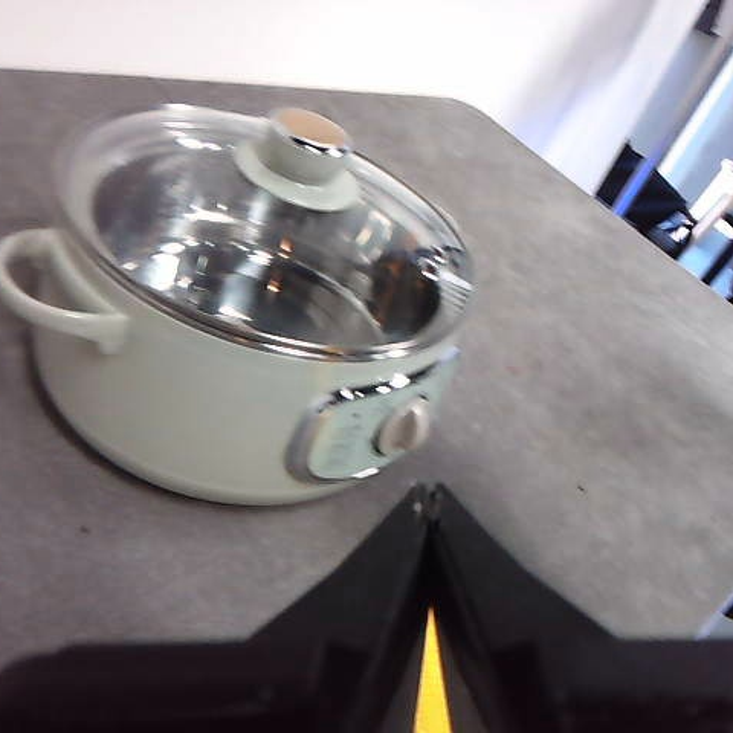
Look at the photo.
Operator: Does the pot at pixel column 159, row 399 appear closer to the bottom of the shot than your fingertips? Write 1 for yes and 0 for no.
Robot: 0
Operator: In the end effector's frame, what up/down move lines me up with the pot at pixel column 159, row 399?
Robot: 6.2 cm down
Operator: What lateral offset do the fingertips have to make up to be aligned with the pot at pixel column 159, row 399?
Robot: 13.2 cm left
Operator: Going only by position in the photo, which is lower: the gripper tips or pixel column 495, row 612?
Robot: pixel column 495, row 612
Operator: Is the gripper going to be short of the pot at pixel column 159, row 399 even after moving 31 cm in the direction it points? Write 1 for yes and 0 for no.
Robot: 0
